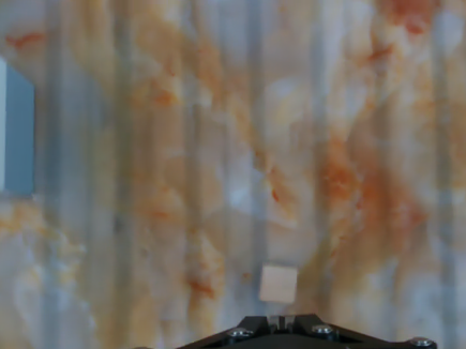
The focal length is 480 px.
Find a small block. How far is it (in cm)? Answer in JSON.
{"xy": [281, 276], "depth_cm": 29.8}
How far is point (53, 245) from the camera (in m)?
0.285
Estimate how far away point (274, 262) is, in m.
0.298
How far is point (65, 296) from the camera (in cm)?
28.3
